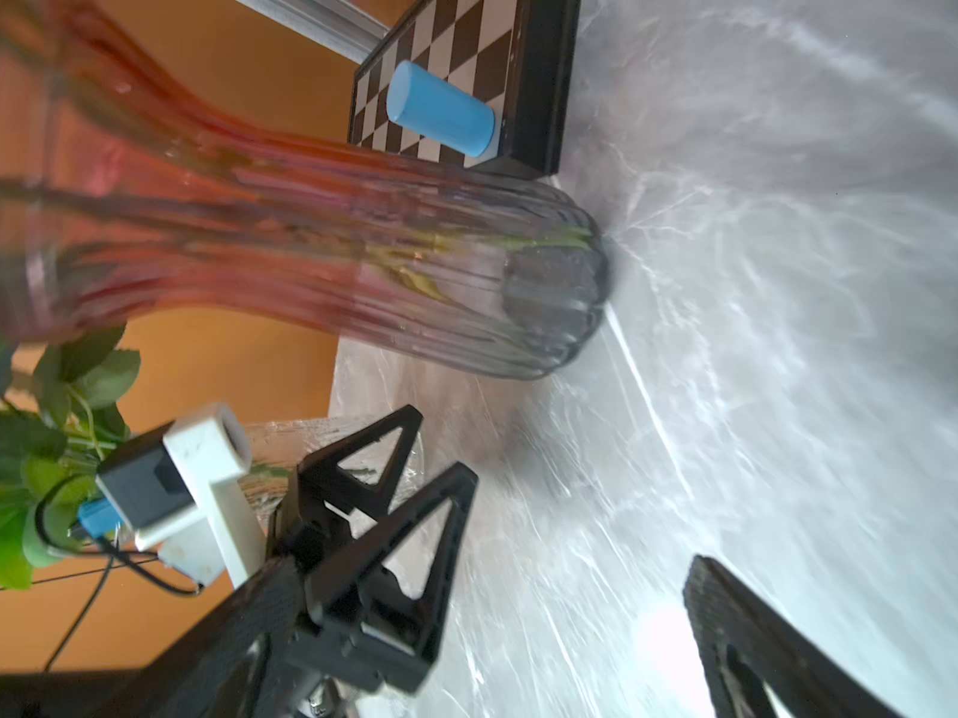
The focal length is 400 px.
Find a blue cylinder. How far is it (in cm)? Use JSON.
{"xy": [433, 108], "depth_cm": 22.1}
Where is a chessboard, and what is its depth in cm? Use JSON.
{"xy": [497, 46], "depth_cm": 24.6}
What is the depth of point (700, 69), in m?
0.18
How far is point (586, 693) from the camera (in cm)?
21.0
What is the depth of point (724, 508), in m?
0.16
